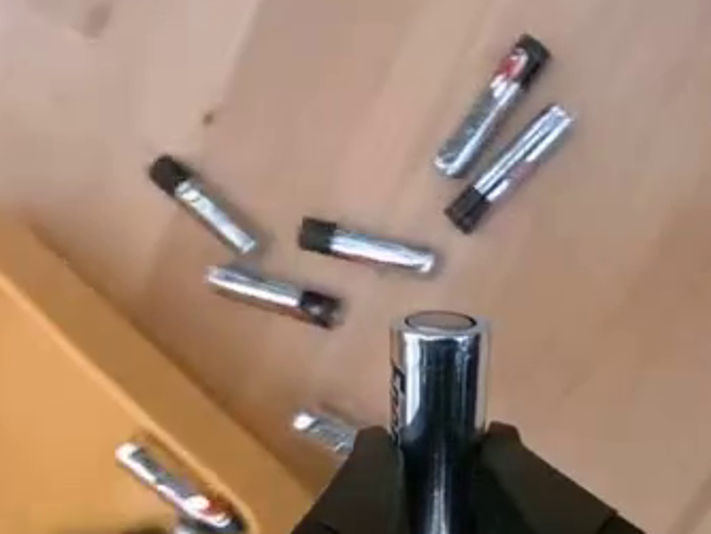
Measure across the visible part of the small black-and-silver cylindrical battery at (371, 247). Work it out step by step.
True span ≈ 4.2 cm
Edges: (298, 231), (435, 262)
Apparent span = √((435 - 298)² + (262 - 231)²) = 140 px
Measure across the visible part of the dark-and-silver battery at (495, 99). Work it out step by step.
True span ≈ 4.3 cm
Edges: (443, 174), (538, 40)
Apparent span = √((538 - 443)² + (174 - 40)²) = 164 px
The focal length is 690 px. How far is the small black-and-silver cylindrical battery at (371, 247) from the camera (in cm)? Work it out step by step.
Distance from the camera = focal length × true span / apparent span = 690 × 4.2 / 140 = 20.7 cm
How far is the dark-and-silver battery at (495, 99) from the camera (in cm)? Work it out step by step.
Distance from the camera = focal length × true span / apparent span = 690 × 4.3 / 164 = 18.1 cm
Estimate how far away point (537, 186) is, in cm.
19.5
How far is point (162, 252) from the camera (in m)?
0.225
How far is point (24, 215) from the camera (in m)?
0.236
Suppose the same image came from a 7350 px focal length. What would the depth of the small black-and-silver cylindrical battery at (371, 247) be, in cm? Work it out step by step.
Distance from the camera = focal length × true span / apparent span = 7350 × 4.2 / 140 = 220.5 cm
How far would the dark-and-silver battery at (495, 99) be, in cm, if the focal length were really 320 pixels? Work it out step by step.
Distance from the camera = focal length × true span / apparent span = 320 × 4.3 / 164 = 8.4 cm
